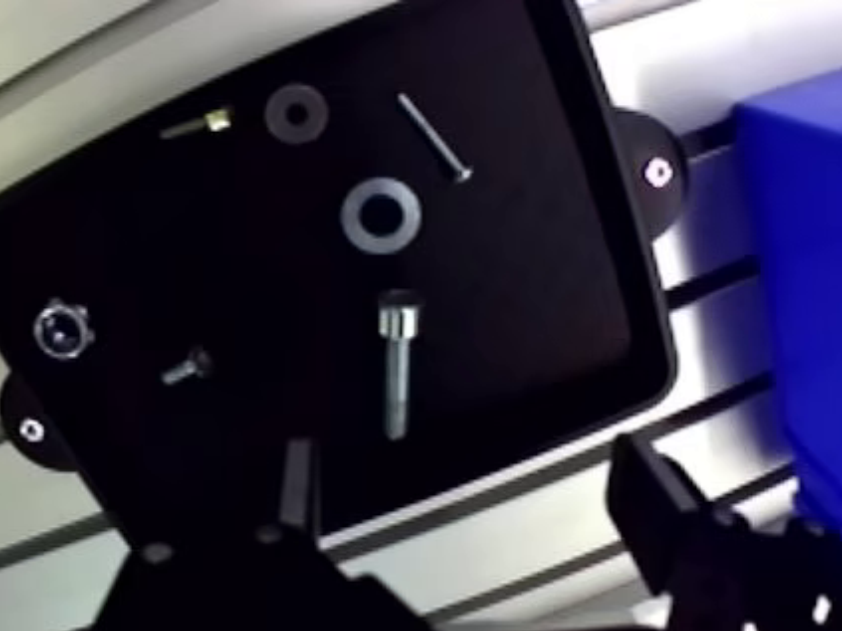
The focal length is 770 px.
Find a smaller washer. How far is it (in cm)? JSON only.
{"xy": [383, 188], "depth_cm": 22.0}
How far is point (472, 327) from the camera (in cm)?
24.3
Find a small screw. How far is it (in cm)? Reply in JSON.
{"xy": [462, 172], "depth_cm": 21.5}
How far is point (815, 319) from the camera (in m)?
0.21
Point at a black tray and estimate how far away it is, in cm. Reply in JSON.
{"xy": [170, 231], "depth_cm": 22.5}
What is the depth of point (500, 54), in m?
0.20
